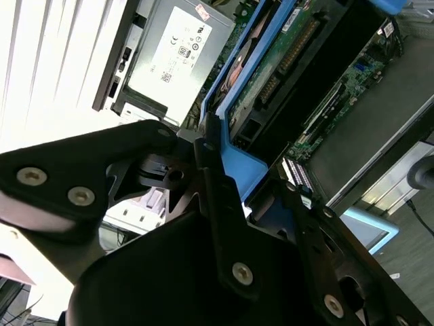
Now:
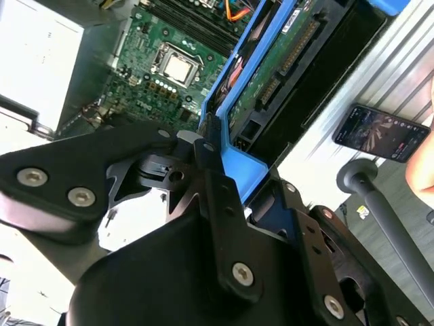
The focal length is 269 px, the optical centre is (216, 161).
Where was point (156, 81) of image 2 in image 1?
hidden
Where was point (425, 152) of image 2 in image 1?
out of view
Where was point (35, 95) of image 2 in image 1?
[170, 89]
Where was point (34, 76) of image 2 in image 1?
[174, 70]
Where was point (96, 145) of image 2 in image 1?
on the gripper
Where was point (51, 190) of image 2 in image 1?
on the gripper
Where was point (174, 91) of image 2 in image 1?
hidden
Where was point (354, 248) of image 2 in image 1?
on the gripper
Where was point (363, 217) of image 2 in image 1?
hidden
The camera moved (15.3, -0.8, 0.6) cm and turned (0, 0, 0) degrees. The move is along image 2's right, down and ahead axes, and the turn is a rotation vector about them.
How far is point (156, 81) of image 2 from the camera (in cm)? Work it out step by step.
Same point in image 1: hidden, so can't triangulate
Depth ≈ 42.6 cm
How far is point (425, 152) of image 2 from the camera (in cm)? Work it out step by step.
Same point in image 1: out of view, so can't triangulate
Depth ≈ 54.3 cm
